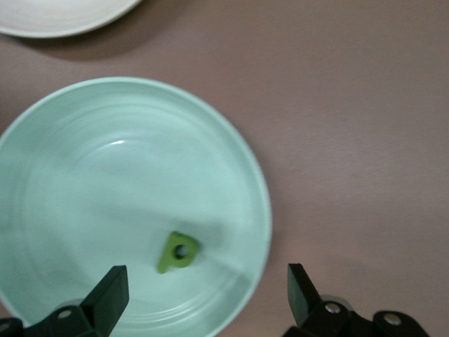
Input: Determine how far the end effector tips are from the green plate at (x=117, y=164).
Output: roughly 0.102 m
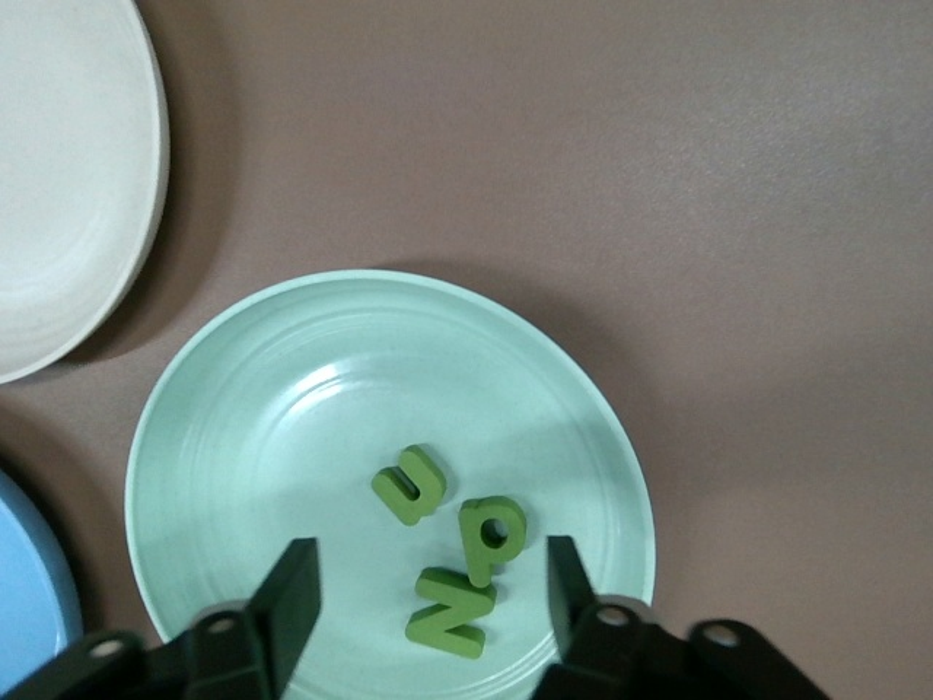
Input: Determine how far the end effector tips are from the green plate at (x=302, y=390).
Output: roughly 0.091 m
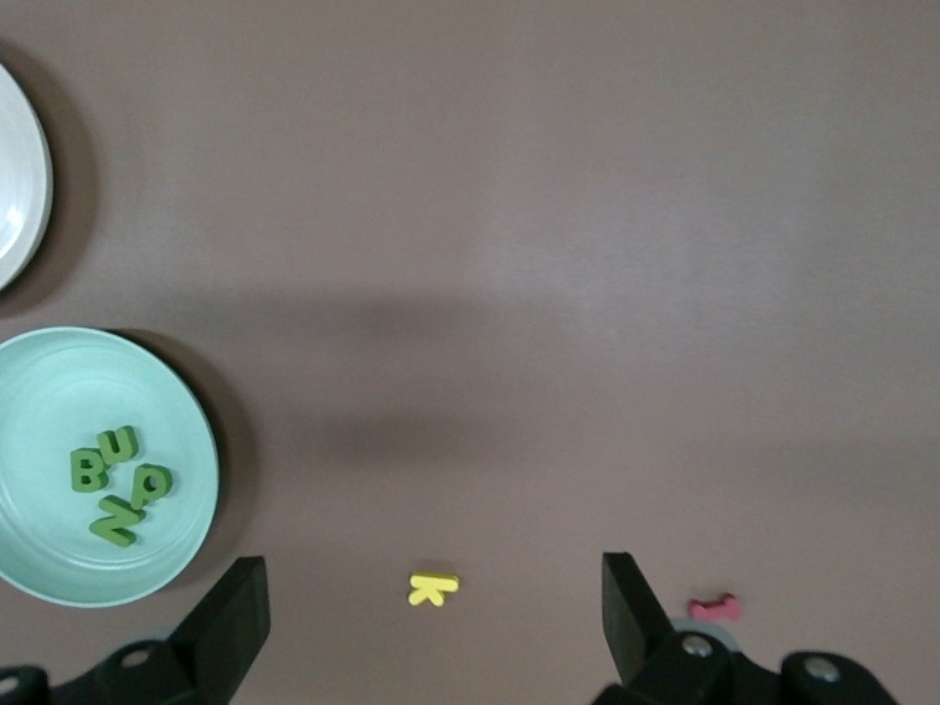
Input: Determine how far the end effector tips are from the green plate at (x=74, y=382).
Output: roughly 0.364 m
